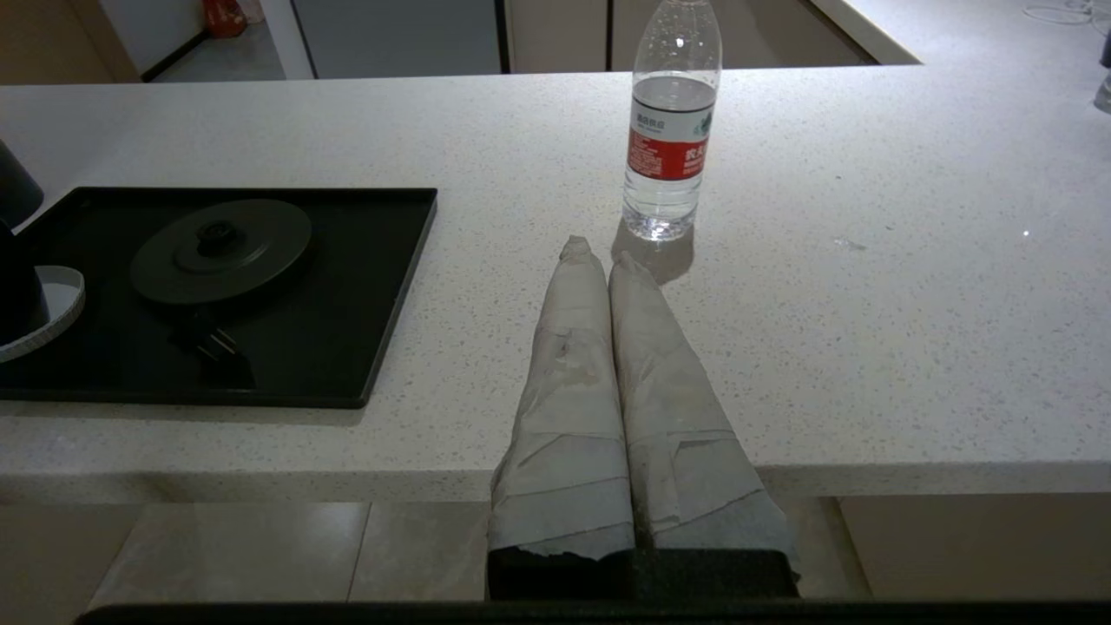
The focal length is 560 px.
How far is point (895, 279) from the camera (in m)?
0.424
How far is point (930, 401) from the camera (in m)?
0.346
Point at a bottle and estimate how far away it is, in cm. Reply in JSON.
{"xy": [677, 70], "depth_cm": 38.1}
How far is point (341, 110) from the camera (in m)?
0.661
